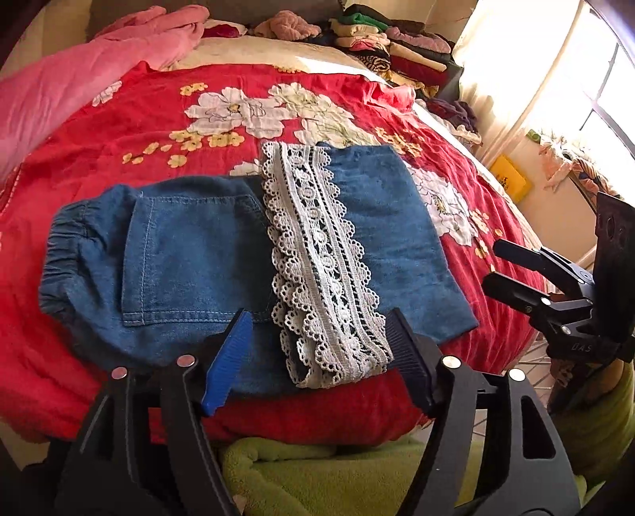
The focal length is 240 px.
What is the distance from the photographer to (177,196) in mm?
167

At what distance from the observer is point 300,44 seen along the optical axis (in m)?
1.079

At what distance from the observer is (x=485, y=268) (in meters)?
0.256

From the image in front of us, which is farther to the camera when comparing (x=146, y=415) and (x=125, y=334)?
(x=125, y=334)

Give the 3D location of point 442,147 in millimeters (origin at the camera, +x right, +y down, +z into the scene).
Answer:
(255, -216, 418)

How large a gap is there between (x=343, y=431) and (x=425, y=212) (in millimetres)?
220

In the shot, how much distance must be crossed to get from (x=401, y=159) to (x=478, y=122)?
1.785 metres

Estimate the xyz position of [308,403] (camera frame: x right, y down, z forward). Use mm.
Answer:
(-6, 101, 141)

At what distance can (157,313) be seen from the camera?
0.113 meters

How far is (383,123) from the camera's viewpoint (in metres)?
0.435

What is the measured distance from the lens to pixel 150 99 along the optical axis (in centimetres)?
25.0

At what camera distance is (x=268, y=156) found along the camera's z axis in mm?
198

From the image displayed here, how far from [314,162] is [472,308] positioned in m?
0.219

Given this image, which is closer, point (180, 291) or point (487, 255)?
point (180, 291)

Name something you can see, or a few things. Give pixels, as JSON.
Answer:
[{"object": "white lace hem band", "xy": [317, 270]}, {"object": "green sleeve", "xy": [317, 476]}]

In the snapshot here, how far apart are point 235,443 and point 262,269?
0.119 metres

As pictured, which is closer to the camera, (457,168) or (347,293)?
(347,293)

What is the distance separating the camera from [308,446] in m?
0.144
